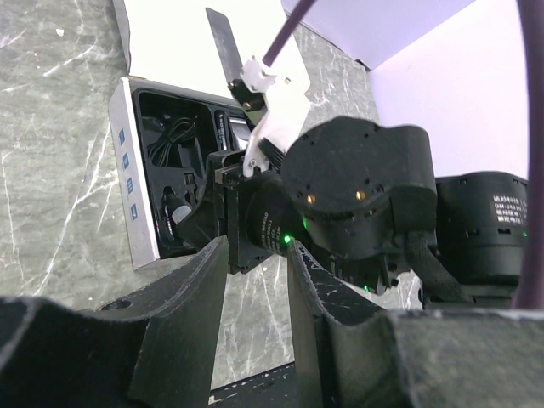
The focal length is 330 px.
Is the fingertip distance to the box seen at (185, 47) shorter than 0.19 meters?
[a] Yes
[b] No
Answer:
[b]
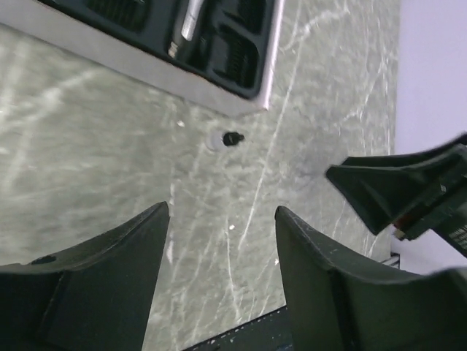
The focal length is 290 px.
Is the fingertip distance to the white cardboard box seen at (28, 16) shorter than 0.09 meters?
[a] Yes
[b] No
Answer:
[b]
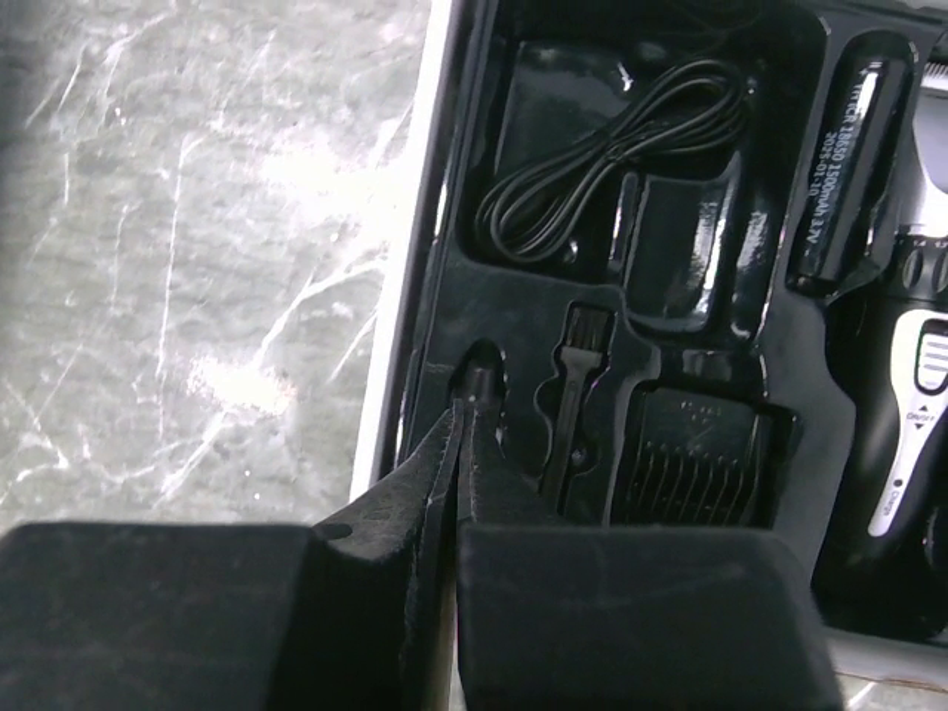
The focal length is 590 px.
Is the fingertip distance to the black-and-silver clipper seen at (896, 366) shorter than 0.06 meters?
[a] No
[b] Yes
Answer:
[a]
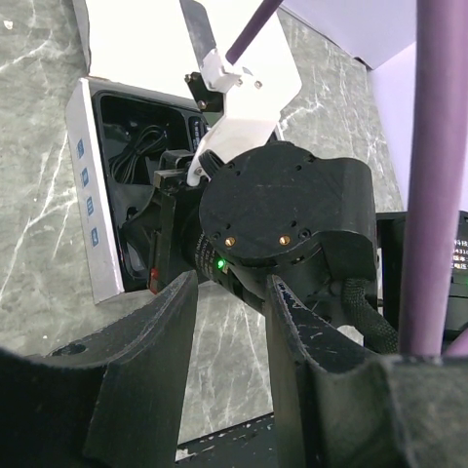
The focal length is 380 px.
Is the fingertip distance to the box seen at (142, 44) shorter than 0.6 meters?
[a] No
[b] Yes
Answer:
[b]
